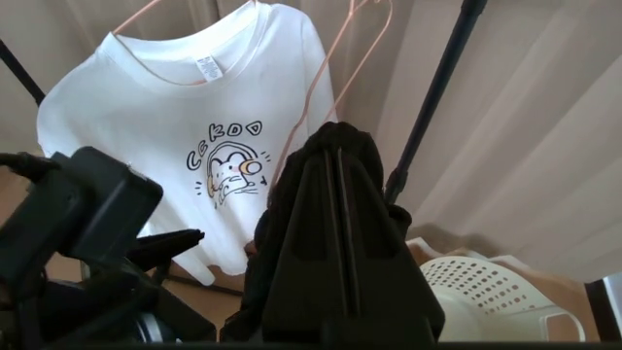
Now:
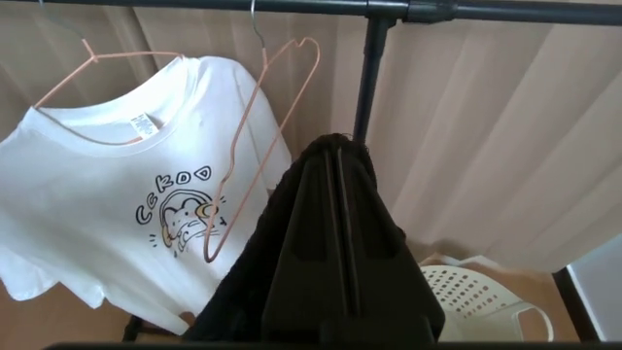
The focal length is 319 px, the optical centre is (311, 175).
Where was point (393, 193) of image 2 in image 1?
[432, 179]
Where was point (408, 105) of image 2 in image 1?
[472, 84]
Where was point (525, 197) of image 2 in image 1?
[576, 200]
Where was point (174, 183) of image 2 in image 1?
[225, 134]
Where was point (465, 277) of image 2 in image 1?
[494, 273]
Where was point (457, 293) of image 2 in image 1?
[482, 288]
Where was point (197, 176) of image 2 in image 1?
[248, 130]
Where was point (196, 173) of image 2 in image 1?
[248, 127]
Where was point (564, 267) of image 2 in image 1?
[599, 279]
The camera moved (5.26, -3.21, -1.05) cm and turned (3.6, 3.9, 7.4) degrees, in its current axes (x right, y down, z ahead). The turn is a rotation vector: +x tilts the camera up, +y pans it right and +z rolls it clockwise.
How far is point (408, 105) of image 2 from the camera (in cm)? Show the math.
Same point in image 1: (472, 84)
Lens distortion: small
With the camera's turn undone = (472, 84) rotated by (-3.6, -3.9, -7.4) degrees = (432, 90)
Shift in x = 432 - 408 = 24 px
Pixels from centre = 432 - 311 = 121 px
Depth = (focal length * move right - pixels from centre * move ahead) / shift = (319 * 5.26 - 121 * (-1.05)) / 24 = (1677.94 - (-127.05)) / 24 = 1804.99 / 24 = 75.2 cm
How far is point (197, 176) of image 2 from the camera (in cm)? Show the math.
Same point in image 1: (248, 130)
Lens distortion: small
With the camera's turn undone = (248, 130) rotated by (-3.6, -3.9, -7.4) degrees = (222, 160)
Shift in x = 222 - 197 = 25 px
Pixels from centre = 222 - 311 = -89 px
Depth = (focal length * move right - pixels from centre * move ahead) / shift = (319 * 5.26 - (-89) * (-1.05)) / 25 = (1677.94 - 93.45) / 25 = 1584.49 / 25 = 63.4 cm
